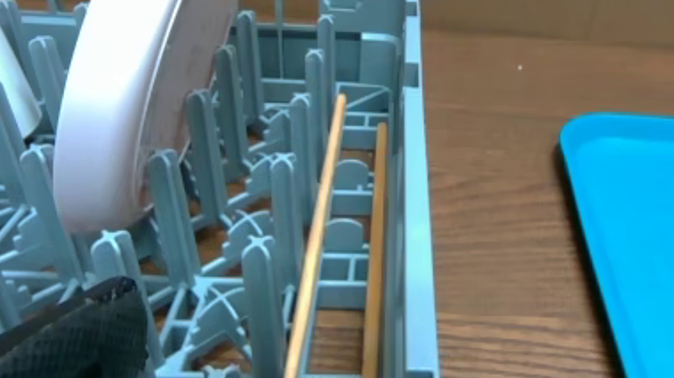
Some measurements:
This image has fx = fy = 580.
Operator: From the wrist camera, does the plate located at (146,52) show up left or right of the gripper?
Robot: Left
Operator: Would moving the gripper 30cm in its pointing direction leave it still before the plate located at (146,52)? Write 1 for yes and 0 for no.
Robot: 0
